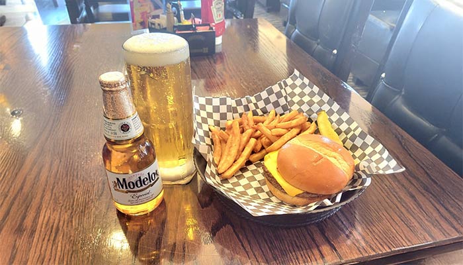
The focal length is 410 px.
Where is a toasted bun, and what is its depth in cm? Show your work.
Location: (315, 164)
Endpoints: (278, 156), (353, 172)
Size in the image = sqrt((353 - 278)^2 + (172 - 156)^2) = 77 px
Real size ≈ 10.3 cm
Depth = focal length * real size / size in the image = 410 * 10.3 / 77 = 54.8 cm
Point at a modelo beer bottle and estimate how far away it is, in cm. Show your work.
Location: (128, 151)
Endpoints: (110, 71), (141, 213)
Size in the image = sqrt((141 - 110)^2 + (213 - 71)^2) = 145 px
Real size ≈ 17.6 cm
Depth = focal length * real size / size in the image = 410 * 17.6 / 145 = 49.8 cm
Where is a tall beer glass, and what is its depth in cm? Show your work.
Location: (164, 99)
Endpoints: (151, 33), (180, 183)
Size in the image = sqrt((180 - 151)^2 + (183 - 33)^2) = 153 px
Real size ≈ 20.2 cm
Depth = focal length * real size / size in the image = 410 * 20.2 / 153 = 54.1 cm
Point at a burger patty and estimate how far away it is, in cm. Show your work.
Location: (281, 189)
Endpoints: (264, 175), (325, 196)
Size in the image = sqrt((325 - 264)^2 + (196 - 175)^2) = 65 px
Real size ≈ 9.1 cm
Depth = focal length * real size / size in the image = 410 * 9.1 / 65 = 57.4 cm
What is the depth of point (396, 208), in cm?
56.7
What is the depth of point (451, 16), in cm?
74.0
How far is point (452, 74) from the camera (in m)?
0.740
